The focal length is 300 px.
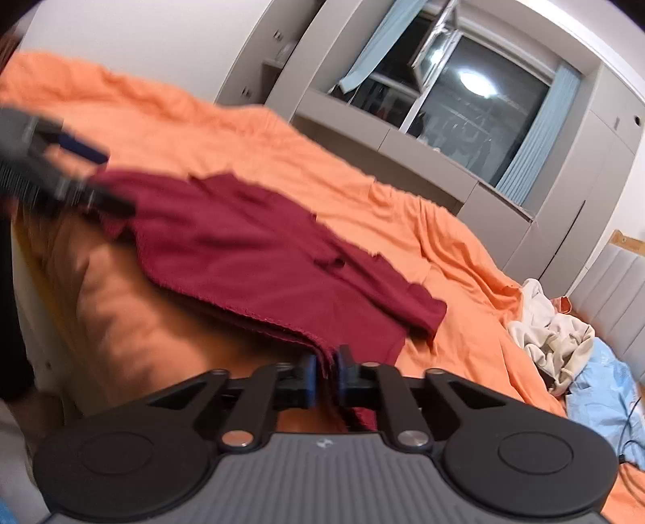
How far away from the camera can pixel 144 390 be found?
0.465 ft

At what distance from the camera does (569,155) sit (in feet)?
4.663

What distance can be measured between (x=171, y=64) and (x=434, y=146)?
235.1 cm

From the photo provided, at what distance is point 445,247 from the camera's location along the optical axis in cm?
96.2

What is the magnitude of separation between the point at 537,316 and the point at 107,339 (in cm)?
101.9

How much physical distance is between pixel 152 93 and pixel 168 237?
961mm

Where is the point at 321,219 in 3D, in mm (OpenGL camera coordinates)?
(-12, 147, -723)

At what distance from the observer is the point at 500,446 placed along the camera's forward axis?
48mm

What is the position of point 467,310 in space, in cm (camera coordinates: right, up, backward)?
(29.1, -6.2, -57.0)

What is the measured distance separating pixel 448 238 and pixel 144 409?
103.8 cm

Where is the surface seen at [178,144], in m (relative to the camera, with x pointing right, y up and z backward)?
(-0.404, 0.371, -0.688)

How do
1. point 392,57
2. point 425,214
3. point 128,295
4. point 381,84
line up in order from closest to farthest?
point 128,295, point 425,214, point 392,57, point 381,84

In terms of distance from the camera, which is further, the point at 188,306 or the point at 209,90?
the point at 209,90

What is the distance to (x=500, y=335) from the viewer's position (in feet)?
1.699

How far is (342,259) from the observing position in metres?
0.503

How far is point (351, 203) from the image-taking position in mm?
1023

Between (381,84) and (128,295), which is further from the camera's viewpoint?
(381,84)

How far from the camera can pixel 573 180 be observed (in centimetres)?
145.2

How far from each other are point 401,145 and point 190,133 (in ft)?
4.727

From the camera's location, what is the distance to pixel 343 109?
1.877 metres

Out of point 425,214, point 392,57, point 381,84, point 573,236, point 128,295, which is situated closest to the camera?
point 128,295

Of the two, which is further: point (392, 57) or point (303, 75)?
point (392, 57)

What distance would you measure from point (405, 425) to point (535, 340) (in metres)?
0.770
